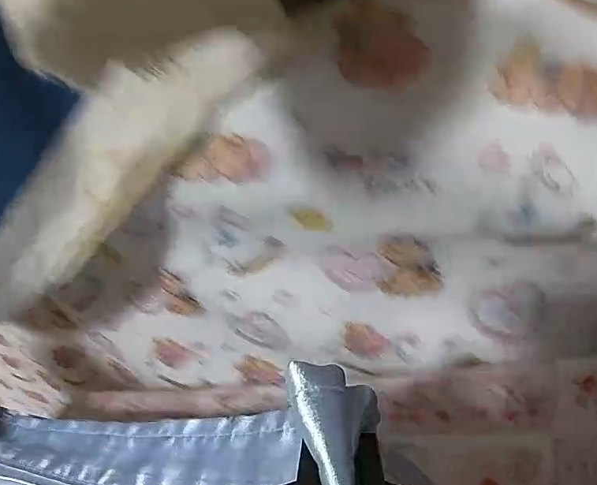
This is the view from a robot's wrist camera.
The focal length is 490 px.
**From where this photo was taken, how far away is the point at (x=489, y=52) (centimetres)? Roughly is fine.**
Close to 13 centimetres.

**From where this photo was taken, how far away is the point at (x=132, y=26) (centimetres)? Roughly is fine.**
Close to 9 centimetres.

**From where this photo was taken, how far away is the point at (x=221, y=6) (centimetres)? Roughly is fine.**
Close to 11 centimetres.

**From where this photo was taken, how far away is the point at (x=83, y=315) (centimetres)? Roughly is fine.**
Close to 29 centimetres.

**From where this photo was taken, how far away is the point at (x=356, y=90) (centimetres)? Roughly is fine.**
Close to 15 centimetres.

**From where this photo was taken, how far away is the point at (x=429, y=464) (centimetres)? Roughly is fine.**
Close to 16 centimetres.

